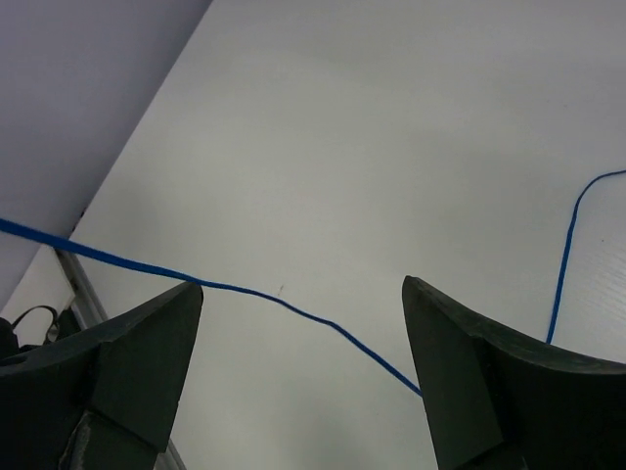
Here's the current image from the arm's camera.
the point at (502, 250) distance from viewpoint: 25.6 cm
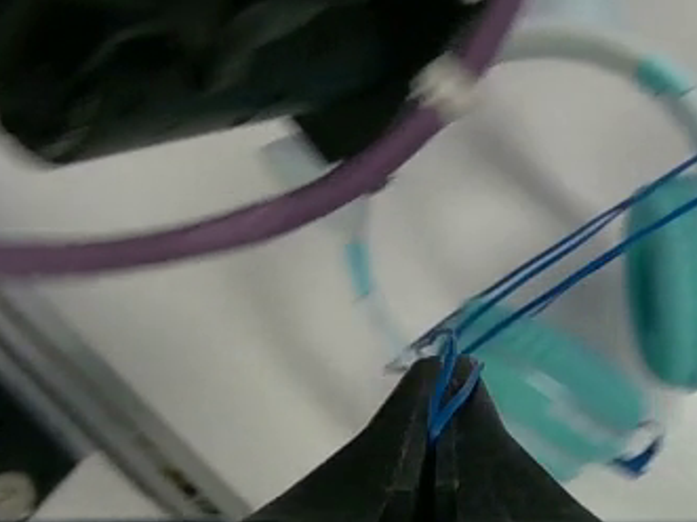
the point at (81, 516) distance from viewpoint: 47.8 cm
